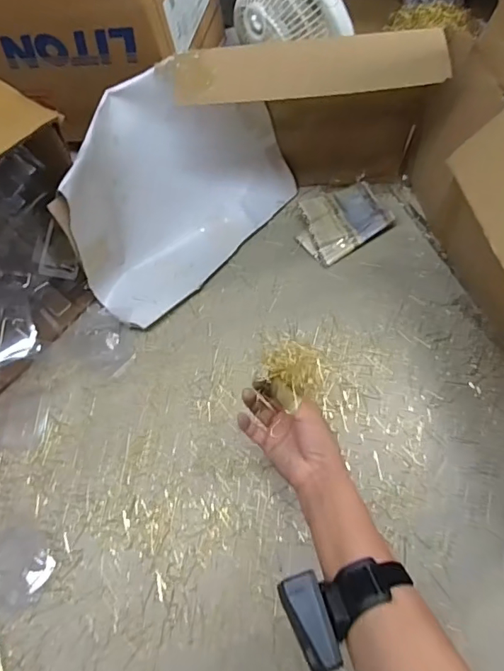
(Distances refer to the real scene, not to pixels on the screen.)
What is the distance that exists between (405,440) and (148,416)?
346mm

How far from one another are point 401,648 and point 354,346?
38.0cm

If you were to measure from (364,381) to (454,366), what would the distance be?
130mm

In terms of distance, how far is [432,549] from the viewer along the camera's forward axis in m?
0.601

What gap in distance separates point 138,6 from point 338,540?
68.4 centimetres

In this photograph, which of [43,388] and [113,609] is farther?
[43,388]

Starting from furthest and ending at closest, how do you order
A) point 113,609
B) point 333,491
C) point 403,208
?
point 403,208 > point 113,609 > point 333,491

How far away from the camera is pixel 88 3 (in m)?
0.607

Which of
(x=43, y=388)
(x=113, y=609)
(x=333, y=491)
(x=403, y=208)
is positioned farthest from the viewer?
(x=403, y=208)

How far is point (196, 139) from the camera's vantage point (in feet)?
2.414

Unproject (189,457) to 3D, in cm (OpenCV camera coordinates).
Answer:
(-8.2, 15.6, 65.8)

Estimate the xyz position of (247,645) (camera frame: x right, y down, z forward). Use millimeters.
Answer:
(-5, 333, 574)

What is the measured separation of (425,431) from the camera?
659 millimetres

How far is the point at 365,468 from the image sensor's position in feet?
2.110

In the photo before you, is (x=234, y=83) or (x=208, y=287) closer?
(x=234, y=83)

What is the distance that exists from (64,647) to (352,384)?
1.504 ft

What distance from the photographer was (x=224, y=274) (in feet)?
2.533

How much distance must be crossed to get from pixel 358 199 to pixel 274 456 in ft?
1.573

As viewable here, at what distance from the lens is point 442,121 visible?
28.04 inches

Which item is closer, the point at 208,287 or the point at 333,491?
the point at 333,491

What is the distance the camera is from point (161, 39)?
26.08 inches

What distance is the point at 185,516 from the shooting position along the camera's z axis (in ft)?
2.065

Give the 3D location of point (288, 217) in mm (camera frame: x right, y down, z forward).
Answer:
(62, -205, 812)
